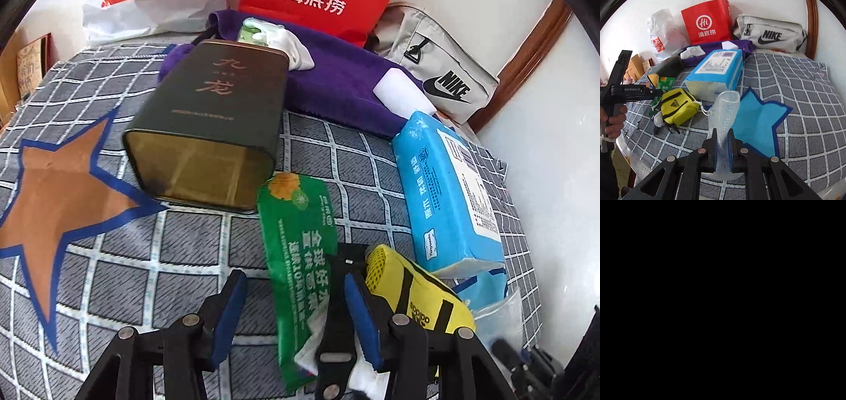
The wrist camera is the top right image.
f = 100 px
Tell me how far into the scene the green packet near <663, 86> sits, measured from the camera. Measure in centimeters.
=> 24.7cm.
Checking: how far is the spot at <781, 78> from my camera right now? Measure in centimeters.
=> The depth is 21.5cm.
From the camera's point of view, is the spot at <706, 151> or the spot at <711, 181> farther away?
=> The more distant is the spot at <711, 181>.
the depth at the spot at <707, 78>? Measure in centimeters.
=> About 17.1cm.
